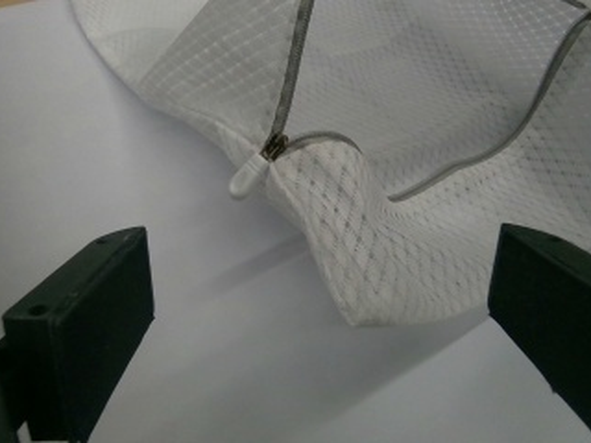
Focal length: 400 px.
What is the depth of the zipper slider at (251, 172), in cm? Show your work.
Real size ~ 3.0 cm
Endpoints: (231, 196), (283, 136)
Size in the image = sqrt((283 - 231)**2 + (196 - 136)**2) = 79 px
Distance = focal length * real size / size in the image = 400 * 3.0 / 79 = 15.2 cm
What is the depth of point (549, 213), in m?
0.208
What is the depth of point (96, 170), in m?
0.220
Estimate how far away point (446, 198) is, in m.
0.212
